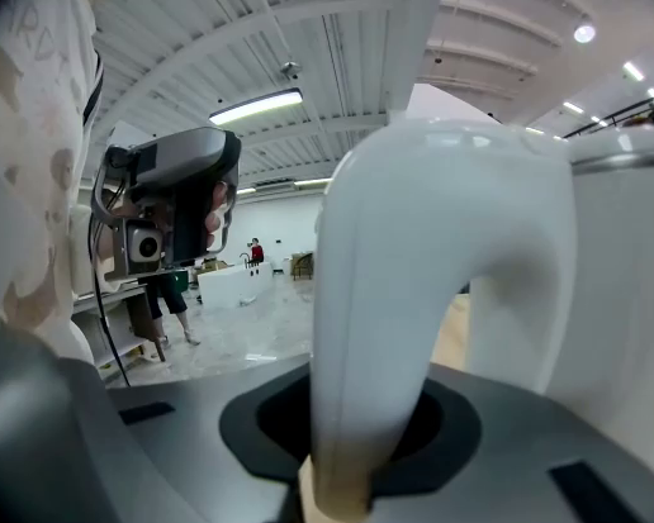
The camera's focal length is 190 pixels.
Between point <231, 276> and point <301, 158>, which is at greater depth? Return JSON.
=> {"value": "point <301, 158>"}
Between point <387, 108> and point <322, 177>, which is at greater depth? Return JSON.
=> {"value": "point <322, 177>"}
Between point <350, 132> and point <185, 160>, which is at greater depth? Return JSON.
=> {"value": "point <350, 132>"}
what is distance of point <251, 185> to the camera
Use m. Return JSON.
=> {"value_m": 4.45}
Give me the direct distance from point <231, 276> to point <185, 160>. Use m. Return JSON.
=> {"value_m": 3.50}
